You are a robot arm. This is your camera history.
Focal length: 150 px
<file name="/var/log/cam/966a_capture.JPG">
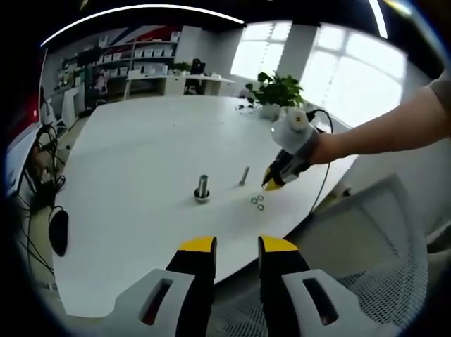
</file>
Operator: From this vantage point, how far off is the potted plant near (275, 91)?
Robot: Estimated at 86.1 centimetres.
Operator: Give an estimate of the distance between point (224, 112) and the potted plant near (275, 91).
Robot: The distance is about 36.8 centimetres.
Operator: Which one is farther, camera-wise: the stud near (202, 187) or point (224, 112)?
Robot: Point (224, 112) is further.
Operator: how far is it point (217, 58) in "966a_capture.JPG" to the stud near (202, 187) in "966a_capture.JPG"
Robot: I'd say 505.3 centimetres.
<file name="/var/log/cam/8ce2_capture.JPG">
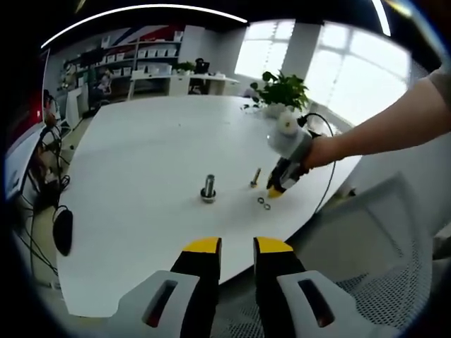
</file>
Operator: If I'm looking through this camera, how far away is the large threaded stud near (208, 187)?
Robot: About 31.3 centimetres.
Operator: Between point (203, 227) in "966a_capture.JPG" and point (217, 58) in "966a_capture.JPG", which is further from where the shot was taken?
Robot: Point (217, 58) in "966a_capture.JPG" is further.
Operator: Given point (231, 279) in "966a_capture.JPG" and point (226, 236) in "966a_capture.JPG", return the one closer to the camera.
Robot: Point (231, 279) in "966a_capture.JPG" is closer to the camera.
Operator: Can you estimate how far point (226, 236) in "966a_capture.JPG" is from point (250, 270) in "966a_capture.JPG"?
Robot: Close to 8.5 centimetres.
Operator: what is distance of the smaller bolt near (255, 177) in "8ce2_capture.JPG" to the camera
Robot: 39.7 centimetres from the camera.
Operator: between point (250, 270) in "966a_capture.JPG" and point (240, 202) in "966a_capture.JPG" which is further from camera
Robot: My answer is point (240, 202) in "966a_capture.JPG".
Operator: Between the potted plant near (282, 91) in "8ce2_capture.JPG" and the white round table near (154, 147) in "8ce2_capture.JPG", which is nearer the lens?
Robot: The white round table is nearer the lens.
